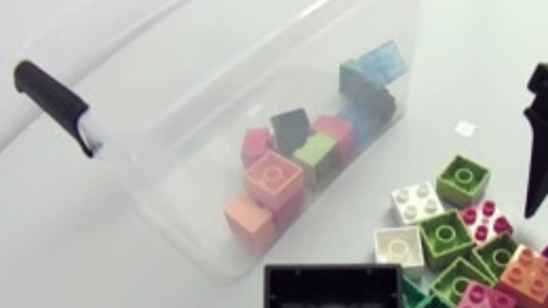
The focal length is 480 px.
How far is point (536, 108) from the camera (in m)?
0.279
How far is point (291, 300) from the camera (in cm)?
10.9
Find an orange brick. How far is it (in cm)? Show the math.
Pixel: (275, 176)
Opposite edges: (256, 201), (293, 163)
Size in pixels = √((293 − 256)² + (201 − 163)²) = 53 px
True size ≈ 3.6 cm
Depth = focal length × true size / size in pixels = 480 × 3.6 / 53 = 32.6 cm
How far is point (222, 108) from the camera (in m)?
0.213
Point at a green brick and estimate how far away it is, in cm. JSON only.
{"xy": [462, 184], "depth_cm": 35.2}
